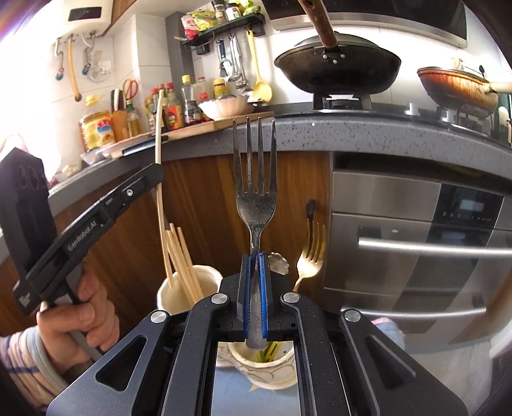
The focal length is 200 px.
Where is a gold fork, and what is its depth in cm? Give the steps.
Position in the image: (310, 262)
Edges: (300, 255), (323, 260)
Apparent span = sqrt((323 - 300)**2 + (260 - 255)**2) = 24 px
Actual span ~ 2.4 cm
Depth = focal length * actual span / apparent span = 200 * 2.4 / 24 = 20.0 cm
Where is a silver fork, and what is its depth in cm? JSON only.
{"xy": [255, 205], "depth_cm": 13.3}
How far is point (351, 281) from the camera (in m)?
0.391
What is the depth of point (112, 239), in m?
0.408
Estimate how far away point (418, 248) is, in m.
0.242
